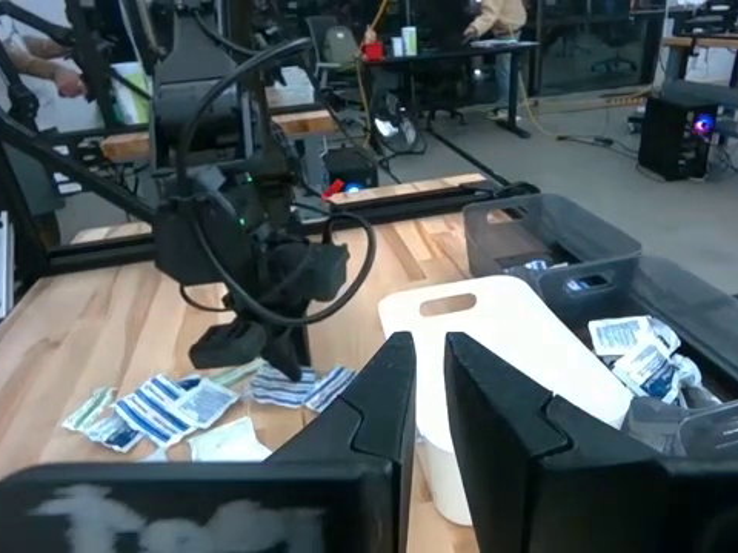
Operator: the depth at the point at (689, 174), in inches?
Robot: 116.8 in.
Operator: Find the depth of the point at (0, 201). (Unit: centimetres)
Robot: 70.4 cm.
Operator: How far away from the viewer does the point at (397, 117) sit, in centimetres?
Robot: 392.9 cm.
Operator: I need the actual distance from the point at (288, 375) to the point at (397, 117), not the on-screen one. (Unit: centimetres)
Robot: 372.1 cm.
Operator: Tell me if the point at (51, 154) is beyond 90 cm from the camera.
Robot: No.
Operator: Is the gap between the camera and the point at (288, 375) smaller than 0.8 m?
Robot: Yes.
